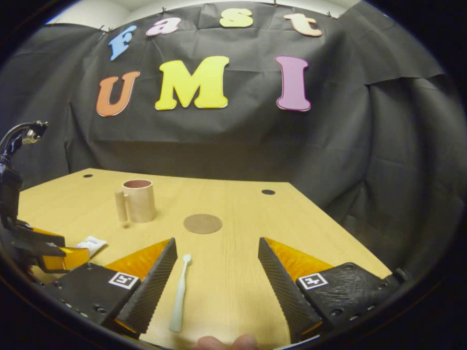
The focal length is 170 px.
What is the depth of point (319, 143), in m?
0.627
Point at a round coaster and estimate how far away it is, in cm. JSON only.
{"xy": [202, 224], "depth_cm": 34.8}
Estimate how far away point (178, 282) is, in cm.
17.3
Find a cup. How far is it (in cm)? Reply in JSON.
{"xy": [134, 197], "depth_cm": 30.6}
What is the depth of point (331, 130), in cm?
60.1
